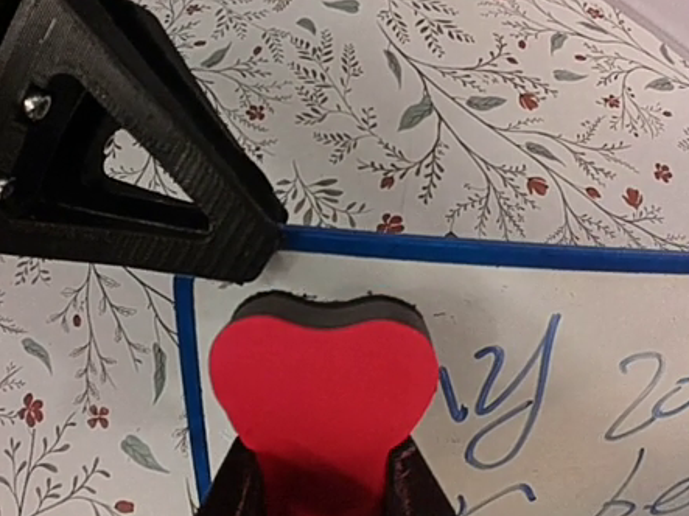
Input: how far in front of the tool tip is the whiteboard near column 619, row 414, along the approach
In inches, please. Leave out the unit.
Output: 1.1
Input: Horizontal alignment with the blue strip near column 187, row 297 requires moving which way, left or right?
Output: left
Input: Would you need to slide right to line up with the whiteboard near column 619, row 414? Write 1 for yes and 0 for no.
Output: 1
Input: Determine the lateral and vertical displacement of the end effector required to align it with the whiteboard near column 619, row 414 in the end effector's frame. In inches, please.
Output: right: 3.6 / down: 1.3
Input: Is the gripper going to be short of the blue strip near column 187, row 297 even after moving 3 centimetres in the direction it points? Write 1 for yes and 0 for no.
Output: 1
